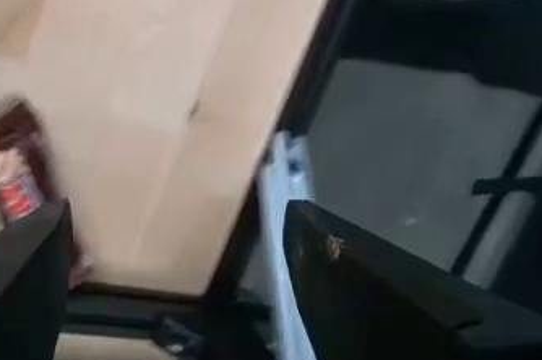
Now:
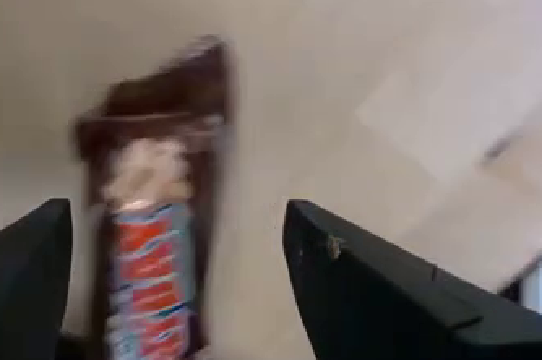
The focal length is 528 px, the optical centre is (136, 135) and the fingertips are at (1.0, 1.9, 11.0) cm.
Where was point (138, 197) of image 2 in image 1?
[3, 175]
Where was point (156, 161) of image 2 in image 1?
[8, 158]
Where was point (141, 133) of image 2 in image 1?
out of view
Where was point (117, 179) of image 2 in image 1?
out of view
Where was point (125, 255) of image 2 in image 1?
[6, 206]
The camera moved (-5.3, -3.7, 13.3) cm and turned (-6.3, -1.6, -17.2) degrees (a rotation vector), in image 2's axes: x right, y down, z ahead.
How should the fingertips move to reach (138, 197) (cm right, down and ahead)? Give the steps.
Same point in image 1: (3, 175)
Lens distortion: small
Corrected for the turn = (3, 175) rotated by (6.3, 1.6, 17.2) degrees = (21, 79)
Parallax in y = 79 − 197 = -118 px
Pixels from centre = 79 − 135 = -56 px
Depth = (focal length × move down − pixels from centre × move ahead) ÷ parallax = (528 × (-3.7) − (-56) × 13.3) ÷ (-118) = (-1953.6 − (-744.8)) ÷ (-118) = -1208.8 ÷ (-118) = 10.2 cm
Right of the camera = (x − centre x) × depth ÷ focal length = (138 − 136) × 10.2 ÷ 528 = 0.0 cm
Down from the camera = (y − centre y) × depth ÷ focal length = (197 − 135) × 10.2 ÷ 528 = 1.2 cm
Offset = (right, down, depth) − fingertips = (0.0, 1.2, 10.2) − (1.0, 1.9, 11.0) = (-1.0, -0.7, -0.8) cm
Between the fingers? yes
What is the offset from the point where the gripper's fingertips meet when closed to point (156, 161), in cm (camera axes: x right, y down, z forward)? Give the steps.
Same point in image 1: (8, 158)
Lens distortion: small
Corrected for the turn = (8, 158) rotated by (6.3, 1.6, 17.2) degrees = (30, 64)
Parallax in x = 30 − 156 = -126 px
Pixels from centre = 30 − 136 = -106 px
Depth = (focal length × move right − pixels from centre × move ahead) ÷ parallax = (528 × (-5.3) − (-106) × 13.3) ÷ (-126) = (-2798.4 − (-1409.8)) ÷ (-126) = -1388.6 ÷ (-126) = 11.0 cm
Right of the camera = (x − centre x) × depth ÷ focal length = (156 − 136) × 11.0 ÷ 528 = 0.4 cm
Down from the camera = (y − centre y) × depth ÷ focal length = (161 − 135) × 11.0 ÷ 528 = 0.5 cm
Offset = (right, down, depth) − fingertips = (0.4, 0.5, 11.0) − (1.0, 1.9, 11.0) = (-0.6, -1.4, 0.0) cm
Between the fingers? maybe
